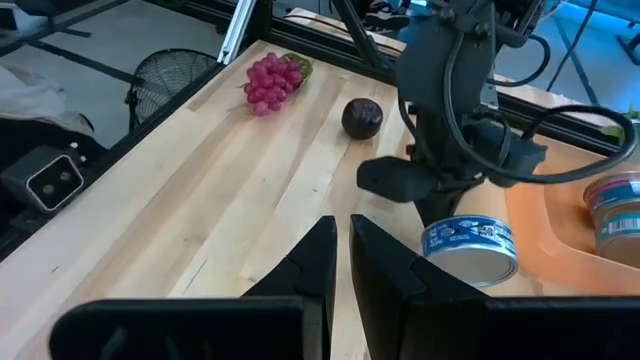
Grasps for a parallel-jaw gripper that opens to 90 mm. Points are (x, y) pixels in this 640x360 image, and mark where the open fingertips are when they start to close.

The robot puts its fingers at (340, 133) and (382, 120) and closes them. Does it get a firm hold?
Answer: Yes

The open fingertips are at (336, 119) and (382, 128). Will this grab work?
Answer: Yes

